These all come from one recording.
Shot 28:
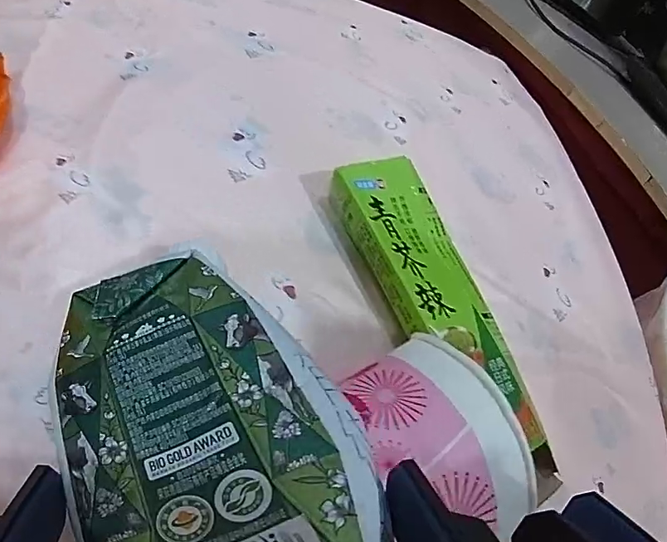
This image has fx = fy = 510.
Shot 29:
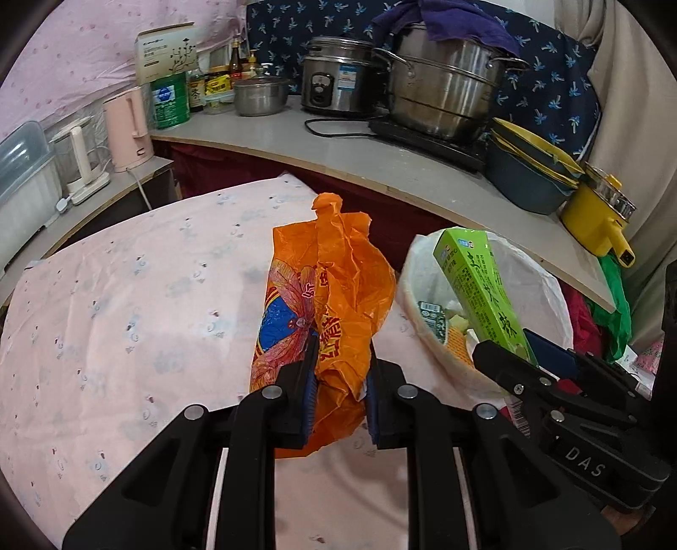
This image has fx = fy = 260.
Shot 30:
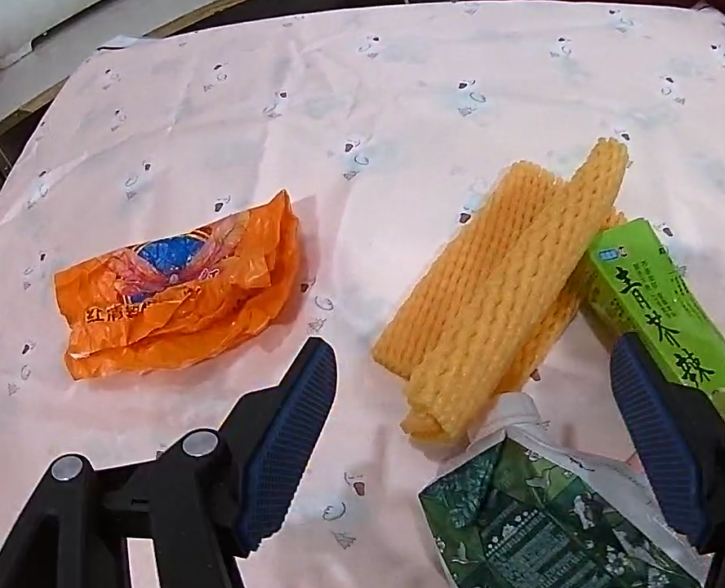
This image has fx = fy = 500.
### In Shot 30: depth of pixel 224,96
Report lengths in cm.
34.7 centimeters.

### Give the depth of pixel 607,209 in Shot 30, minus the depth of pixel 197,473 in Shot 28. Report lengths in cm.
7.4 centimeters.

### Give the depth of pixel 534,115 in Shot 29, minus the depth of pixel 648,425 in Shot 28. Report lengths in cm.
24.6 centimeters.

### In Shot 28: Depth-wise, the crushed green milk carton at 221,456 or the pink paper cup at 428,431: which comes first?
The crushed green milk carton.

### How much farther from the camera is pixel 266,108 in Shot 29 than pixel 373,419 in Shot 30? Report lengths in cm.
43.0 centimeters.

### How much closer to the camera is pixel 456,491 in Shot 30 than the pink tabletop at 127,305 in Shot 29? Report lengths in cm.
6.7 centimeters.

